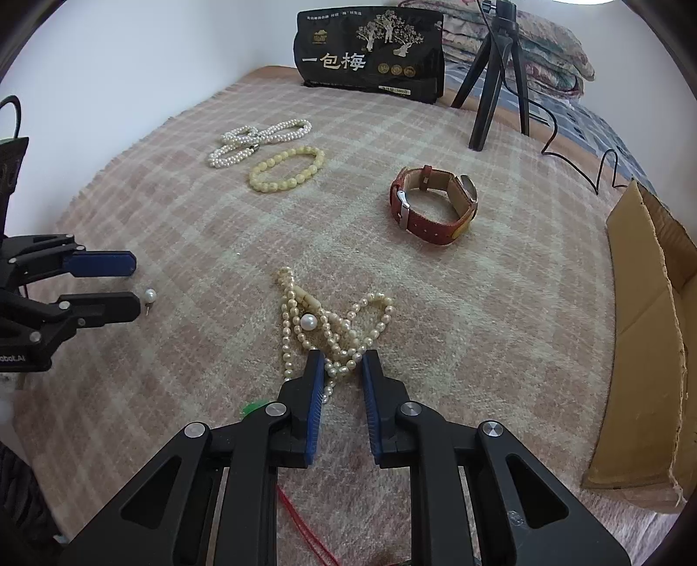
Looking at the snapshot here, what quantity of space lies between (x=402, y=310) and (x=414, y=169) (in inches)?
4.07

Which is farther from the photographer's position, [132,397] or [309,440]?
[132,397]

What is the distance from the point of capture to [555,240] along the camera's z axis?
155 millimetres

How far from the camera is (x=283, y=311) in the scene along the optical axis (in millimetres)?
135

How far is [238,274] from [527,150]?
1.083 ft

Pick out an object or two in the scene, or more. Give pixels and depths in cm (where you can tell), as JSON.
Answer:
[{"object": "cardboard box", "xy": [644, 348]}, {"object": "earring", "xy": [150, 295], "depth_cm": 14.1}, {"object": "tangled cream pearl necklace", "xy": [374, 300]}]

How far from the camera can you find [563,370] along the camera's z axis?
0.105 m

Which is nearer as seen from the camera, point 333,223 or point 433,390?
point 433,390

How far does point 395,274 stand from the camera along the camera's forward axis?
144 millimetres

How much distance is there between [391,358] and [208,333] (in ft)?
0.314

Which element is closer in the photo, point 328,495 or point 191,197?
point 328,495

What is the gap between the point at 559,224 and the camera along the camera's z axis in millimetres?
164

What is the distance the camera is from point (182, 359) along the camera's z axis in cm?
12.3

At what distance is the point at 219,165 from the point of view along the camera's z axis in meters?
0.218

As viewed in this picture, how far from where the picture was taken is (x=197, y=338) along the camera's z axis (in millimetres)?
129

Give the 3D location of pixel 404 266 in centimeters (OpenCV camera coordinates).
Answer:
(3.5, -1.3, 14.7)

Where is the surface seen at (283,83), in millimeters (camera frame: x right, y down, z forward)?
(-107, -374, 373)

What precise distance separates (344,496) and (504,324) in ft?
0.379
